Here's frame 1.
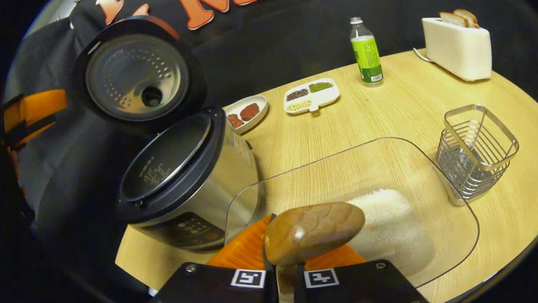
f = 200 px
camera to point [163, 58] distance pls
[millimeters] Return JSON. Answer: {"answer_mm": 243}
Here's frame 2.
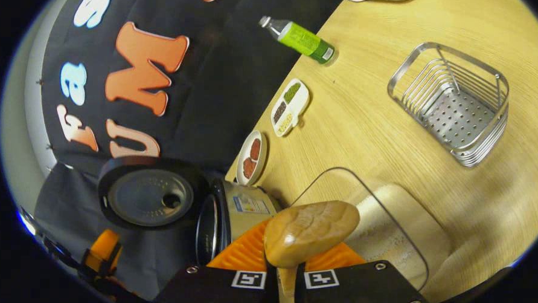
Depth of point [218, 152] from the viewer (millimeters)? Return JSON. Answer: {"answer_mm": 936}
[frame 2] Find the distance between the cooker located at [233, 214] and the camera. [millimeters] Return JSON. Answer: {"answer_mm": 287}
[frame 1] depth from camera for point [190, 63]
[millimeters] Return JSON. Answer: {"answer_mm": 271}
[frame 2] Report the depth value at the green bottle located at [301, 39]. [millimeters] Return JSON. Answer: {"answer_mm": 363}
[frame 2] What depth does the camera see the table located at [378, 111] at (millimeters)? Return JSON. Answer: {"answer_mm": 275}
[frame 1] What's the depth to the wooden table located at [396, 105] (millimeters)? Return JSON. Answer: {"answer_mm": 358}
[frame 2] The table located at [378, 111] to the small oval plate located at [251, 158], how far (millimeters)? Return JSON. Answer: {"answer_mm": 516}
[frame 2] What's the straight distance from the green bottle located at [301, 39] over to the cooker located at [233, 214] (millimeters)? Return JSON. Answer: {"answer_mm": 421}
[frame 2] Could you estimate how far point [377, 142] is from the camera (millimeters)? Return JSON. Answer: {"answer_mm": 266}
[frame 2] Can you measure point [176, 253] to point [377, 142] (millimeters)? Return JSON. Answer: {"answer_mm": 635}
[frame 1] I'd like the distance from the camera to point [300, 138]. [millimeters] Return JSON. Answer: {"answer_mm": 435}
